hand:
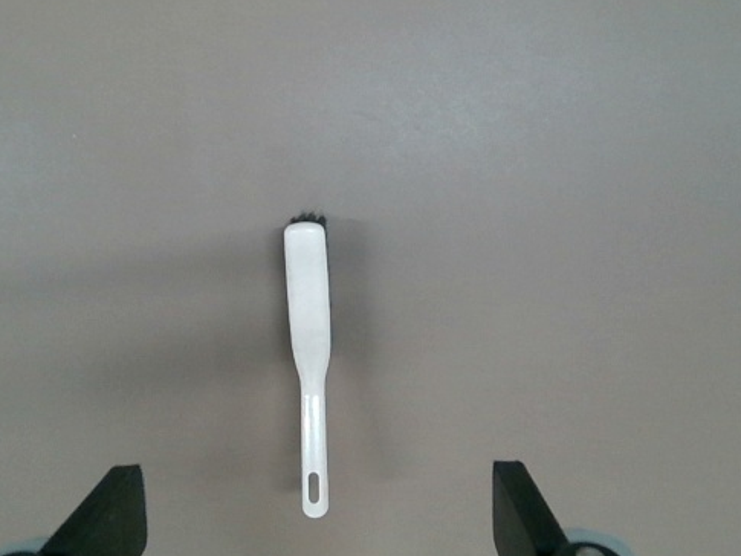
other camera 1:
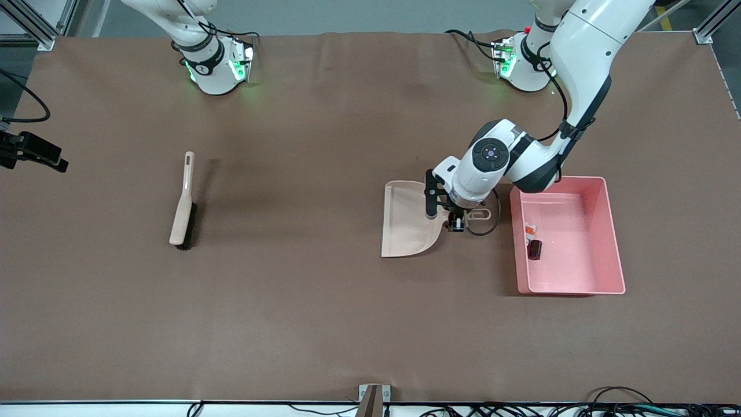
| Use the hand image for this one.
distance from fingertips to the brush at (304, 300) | 40cm. |
